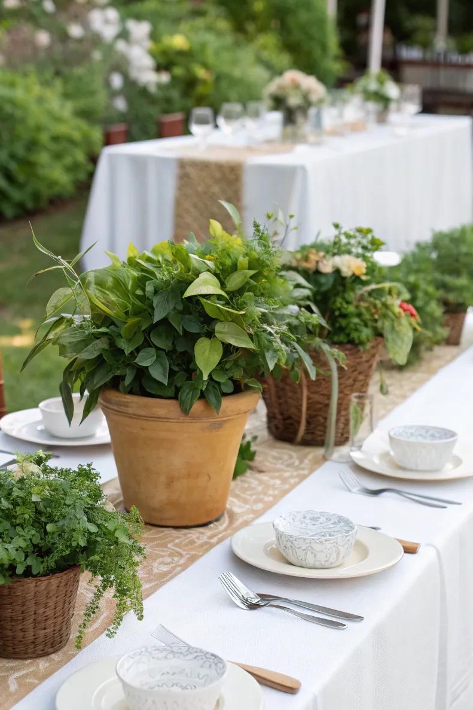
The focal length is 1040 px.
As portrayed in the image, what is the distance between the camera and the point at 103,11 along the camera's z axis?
28.2 ft

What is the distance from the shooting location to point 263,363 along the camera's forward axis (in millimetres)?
1540

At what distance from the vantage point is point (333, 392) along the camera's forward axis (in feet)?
6.23

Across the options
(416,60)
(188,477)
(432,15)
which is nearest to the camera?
(188,477)

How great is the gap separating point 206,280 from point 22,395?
122 inches

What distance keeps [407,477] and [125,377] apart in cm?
52

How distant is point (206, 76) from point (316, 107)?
4.56 metres

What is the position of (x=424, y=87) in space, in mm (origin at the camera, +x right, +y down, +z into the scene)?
(2399, -3405, 13261)

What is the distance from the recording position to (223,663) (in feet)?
3.64

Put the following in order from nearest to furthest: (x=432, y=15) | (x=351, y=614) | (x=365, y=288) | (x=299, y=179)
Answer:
(x=351, y=614) < (x=365, y=288) < (x=299, y=179) < (x=432, y=15)

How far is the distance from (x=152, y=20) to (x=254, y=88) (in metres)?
1.18

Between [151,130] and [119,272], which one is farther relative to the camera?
[151,130]

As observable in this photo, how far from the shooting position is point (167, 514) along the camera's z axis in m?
1.61

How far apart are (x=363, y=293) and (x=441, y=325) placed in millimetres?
700

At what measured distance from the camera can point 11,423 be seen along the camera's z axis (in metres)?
1.97

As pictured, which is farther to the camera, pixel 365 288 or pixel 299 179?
pixel 299 179

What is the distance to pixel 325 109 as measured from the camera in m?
5.27

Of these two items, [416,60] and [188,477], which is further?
[416,60]

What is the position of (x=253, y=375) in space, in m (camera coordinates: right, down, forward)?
(0.03, 0.03, 1.66)

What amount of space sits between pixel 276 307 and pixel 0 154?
544 centimetres

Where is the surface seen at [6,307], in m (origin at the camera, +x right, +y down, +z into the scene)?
(-1.26, -0.26, 5.70)

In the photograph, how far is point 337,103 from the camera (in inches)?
218

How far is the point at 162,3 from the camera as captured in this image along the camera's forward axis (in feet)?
33.7
